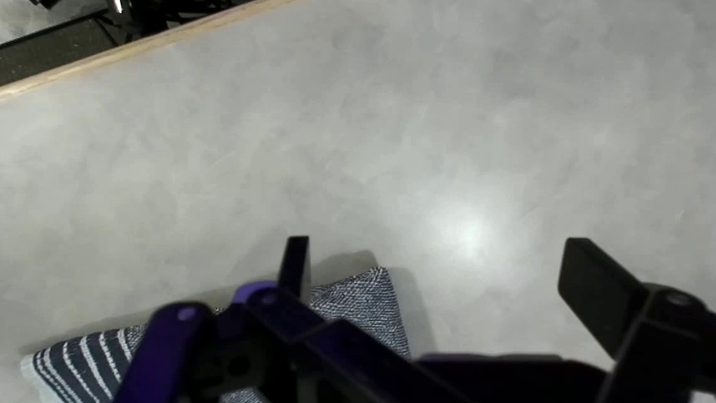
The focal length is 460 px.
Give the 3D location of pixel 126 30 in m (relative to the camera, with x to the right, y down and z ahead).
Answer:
(-0.213, -0.157, 0.424)

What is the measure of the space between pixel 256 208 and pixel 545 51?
31.6cm

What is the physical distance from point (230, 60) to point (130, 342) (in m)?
0.283

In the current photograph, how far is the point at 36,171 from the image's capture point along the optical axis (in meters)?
0.426

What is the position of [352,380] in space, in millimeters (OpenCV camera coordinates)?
(-1, 31, 81)

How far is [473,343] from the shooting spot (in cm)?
50.8

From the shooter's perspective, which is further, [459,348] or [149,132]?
[459,348]

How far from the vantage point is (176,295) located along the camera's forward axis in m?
0.465

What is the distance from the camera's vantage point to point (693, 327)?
106 mm

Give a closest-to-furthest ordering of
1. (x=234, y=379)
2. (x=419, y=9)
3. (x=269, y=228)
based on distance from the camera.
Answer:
(x=234, y=379), (x=419, y=9), (x=269, y=228)

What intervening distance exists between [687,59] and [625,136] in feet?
0.299

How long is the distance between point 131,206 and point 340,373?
0.418 m

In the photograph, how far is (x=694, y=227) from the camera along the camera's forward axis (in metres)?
0.499

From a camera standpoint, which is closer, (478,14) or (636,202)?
(478,14)

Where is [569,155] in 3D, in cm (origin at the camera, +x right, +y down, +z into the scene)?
(21.3, -4.6, 47.0)

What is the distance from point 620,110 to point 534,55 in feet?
0.351

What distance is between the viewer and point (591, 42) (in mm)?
446

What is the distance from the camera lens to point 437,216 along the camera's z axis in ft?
1.546

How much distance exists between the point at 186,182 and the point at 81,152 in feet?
0.320

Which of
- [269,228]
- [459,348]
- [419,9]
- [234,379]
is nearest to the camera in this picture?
[234,379]

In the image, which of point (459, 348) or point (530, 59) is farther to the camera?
point (459, 348)

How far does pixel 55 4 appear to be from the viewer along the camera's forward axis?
459mm

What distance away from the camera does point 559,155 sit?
1.538 ft
